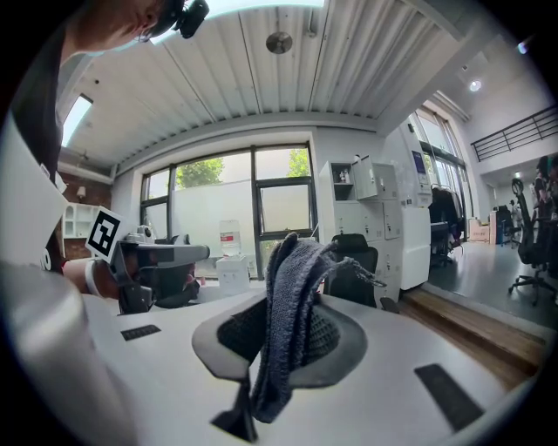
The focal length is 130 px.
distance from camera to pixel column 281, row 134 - 6.1 ft.
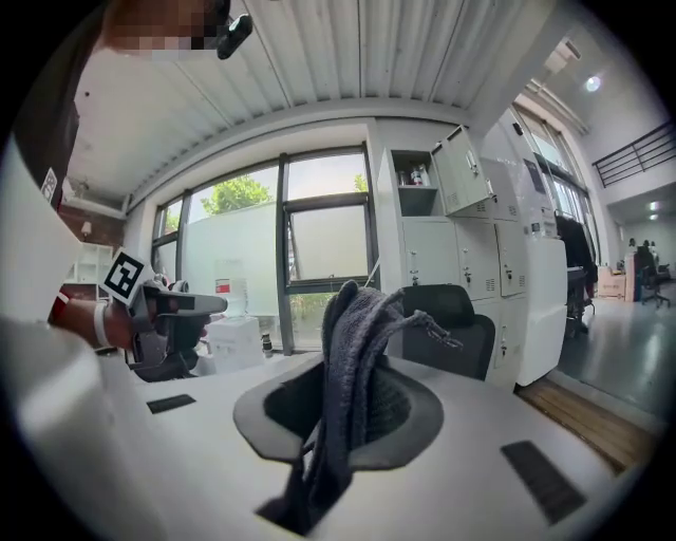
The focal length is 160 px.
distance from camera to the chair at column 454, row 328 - 1.8 ft.
